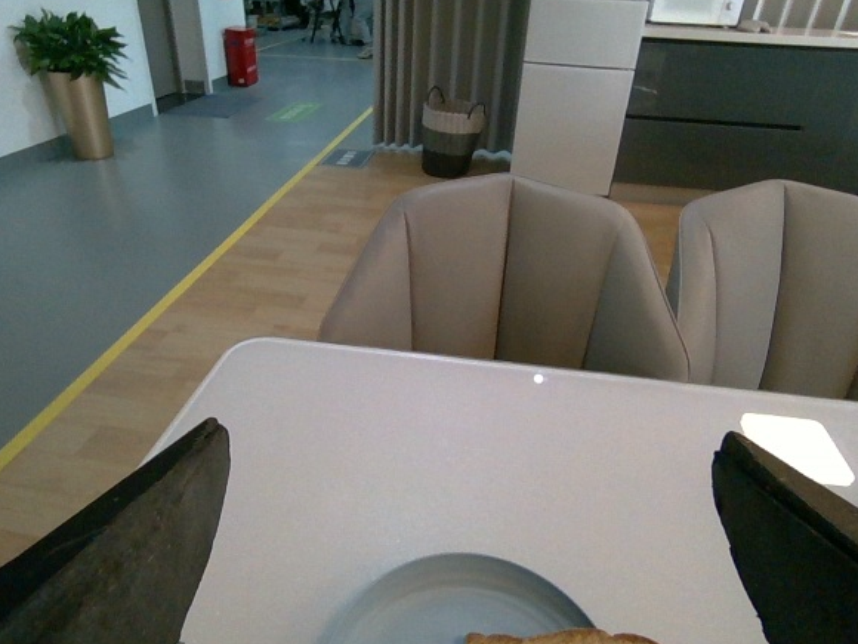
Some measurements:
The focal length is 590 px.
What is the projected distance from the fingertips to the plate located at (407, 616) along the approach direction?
Roughly 18.9 centimeters
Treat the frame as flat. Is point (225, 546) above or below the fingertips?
Below
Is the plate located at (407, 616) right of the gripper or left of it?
Left
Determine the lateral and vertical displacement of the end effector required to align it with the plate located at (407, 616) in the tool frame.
Left: 1.4 centimeters / down: 33.7 centimeters
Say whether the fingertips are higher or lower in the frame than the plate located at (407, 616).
Higher
